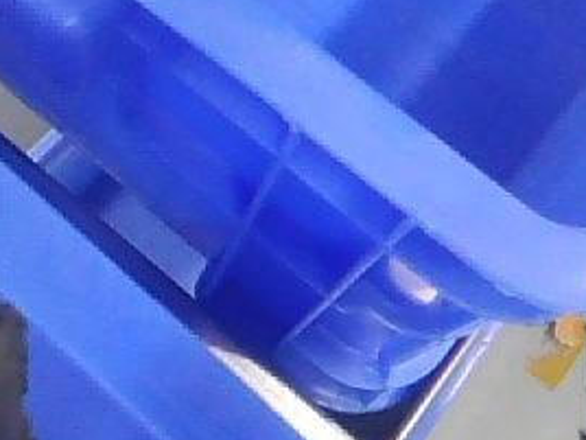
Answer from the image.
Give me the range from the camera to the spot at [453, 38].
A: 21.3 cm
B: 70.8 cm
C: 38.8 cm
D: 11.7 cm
C
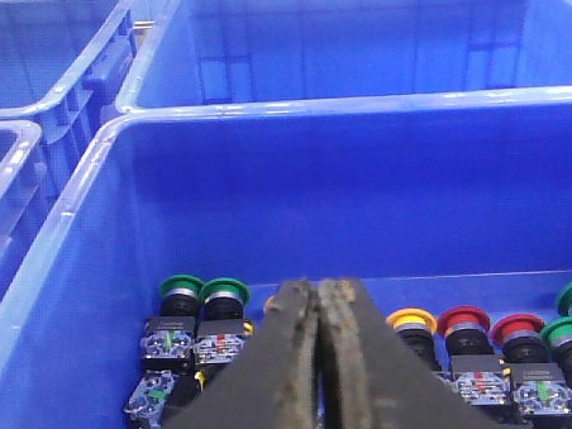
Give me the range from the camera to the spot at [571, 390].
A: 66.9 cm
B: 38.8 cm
B
